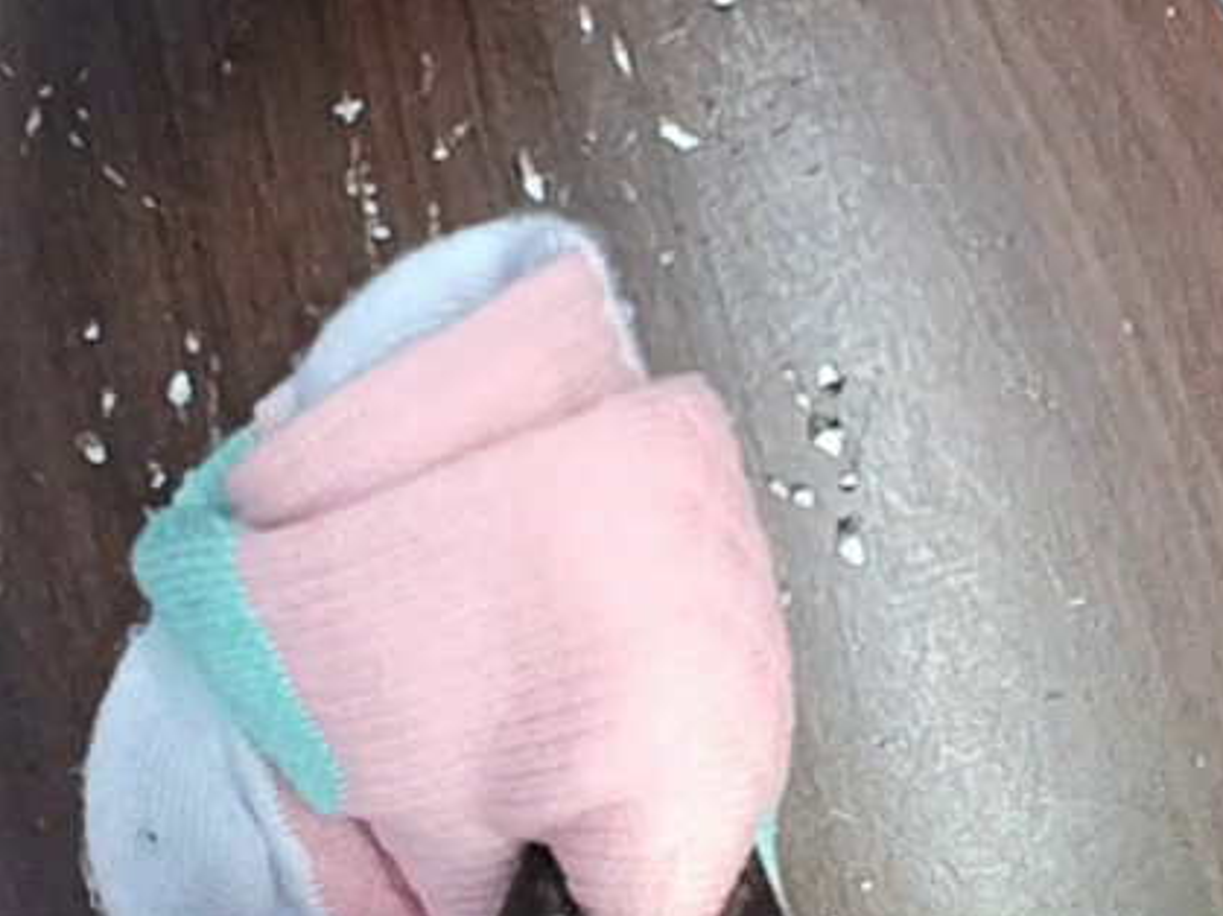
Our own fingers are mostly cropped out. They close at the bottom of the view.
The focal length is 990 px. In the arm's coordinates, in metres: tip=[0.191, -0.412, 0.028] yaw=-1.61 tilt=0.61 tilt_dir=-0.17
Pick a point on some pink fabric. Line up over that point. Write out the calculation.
Pink fabric: at (509, 573)
Going straight down, the gripper lands at: (622, 822)
Gap right in the image ≈ -0.012 m
Gap up in the image ≈ 0.034 m
Image right, in the arm's axes = (cos(yaw), sin(yaw)) = (cos(-1.61), sin(-1.61)) = (-0.039, -0.999)
Image up, in the arm's axes = (-sin(yaw), cos(yaw)) = (0.999, -0.039)
Move = gap right × image right + gap up × image up = -0.012 × (-0.039, -0.999) + 0.034 × (0.999, -0.039) = (0.034, 0.011) m
Goal = tip + move = (0.191, -0.412) + (0.034, 0.011) = (0.225, -0.401) m
Distance to move = √(0.034² + 0.011²) = 0.036 m
Already lined up (within 0.02 m)? 0.036 ≥ 0.02, so no
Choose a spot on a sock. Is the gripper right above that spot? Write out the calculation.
Sock: at (465, 625)
Going straight down, the gripper lands at: (622, 822)
Gap right in the image ≈ -0.016 m
Gap up in the image ≈ 0.029 m
Image right, in the arm's axes = (cos(yaw), sin(yaw)) = (cos(-1.61), sin(-1.61)) = (-0.039, -0.999)
Image up, in the arm's axes = (-sin(yaw), cos(yaw)) = (0.999, -0.039)
Move = gap right × image right + gap up × image up = -0.016 × (-0.039, -0.999) + 0.029 × (0.999, -0.039) = (0.030, 0.015) m
Goal = tip + move = (0.191, -0.412) + (0.030, 0.015) = (0.221, -0.397) m
Distance to move = √(0.030² + 0.015²) = 0.034 m
Lined up (within 0.02 m)? 0.034 ≥ 0.02, so no
